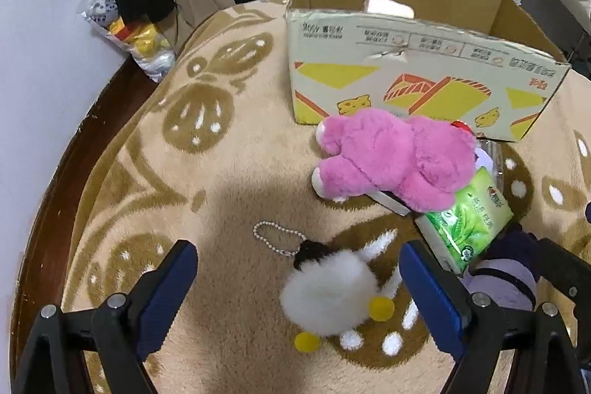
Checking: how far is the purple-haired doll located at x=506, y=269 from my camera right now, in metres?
Depth: 0.141 m.
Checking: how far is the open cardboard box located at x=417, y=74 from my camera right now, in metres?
Depth: 0.178 m.
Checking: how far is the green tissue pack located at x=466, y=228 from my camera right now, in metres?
Depth: 0.165 m.
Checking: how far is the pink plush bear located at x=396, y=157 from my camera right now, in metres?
Depth: 0.160 m.
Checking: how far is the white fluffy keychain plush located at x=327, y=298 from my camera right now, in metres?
Depth: 0.140 m.
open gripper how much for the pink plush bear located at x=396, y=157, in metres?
The pink plush bear located at x=396, y=157: about 0.052 m.
